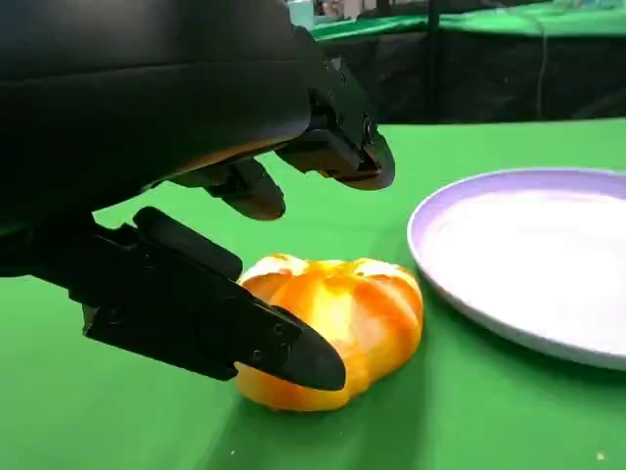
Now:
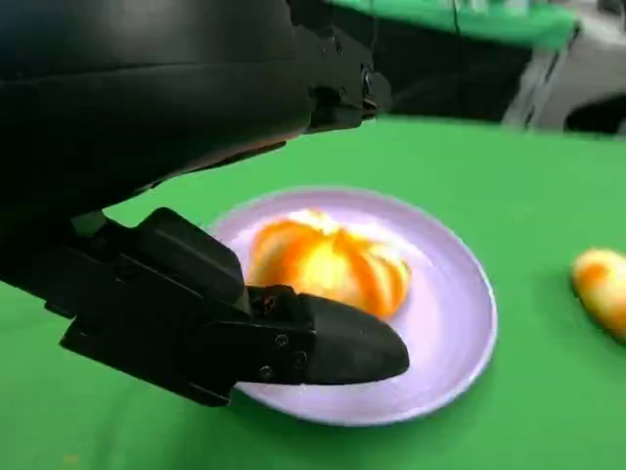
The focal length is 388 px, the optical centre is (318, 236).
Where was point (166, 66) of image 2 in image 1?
on the gripper
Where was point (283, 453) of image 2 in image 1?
[541, 392]
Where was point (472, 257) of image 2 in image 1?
out of view
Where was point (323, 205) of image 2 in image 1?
[528, 183]
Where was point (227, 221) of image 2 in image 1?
[433, 195]
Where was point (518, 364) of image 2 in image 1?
out of view
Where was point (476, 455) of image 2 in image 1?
out of view
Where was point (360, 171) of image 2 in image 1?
[556, 162]
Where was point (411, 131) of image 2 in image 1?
[609, 126]
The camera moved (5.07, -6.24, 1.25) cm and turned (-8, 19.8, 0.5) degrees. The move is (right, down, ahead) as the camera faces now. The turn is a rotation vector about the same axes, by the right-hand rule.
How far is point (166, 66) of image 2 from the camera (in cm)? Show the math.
In image 1: it moves with the camera, so can't triangulate
Estimated depth ≈ 6.1 cm
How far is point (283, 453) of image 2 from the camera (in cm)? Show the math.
In image 1: (541, 392)
Lens distortion: small
With the camera's turn undone = (541, 392) rotated by (8, -19.8, -0.5) degrees = (383, 316)
Shift in y = 316 − 453 = -137 px
Pixels from centre = 316 − 236 = 80 px
Depth = (focal length × move down − pixels from centre × move ahead) ÷ shift = (388 × (-6.24) − 80 × 1.25) ÷ (-137) = (-2421.12 − 100) ÷ (-137) = -2521.12 ÷ (-137) = 18.4 cm
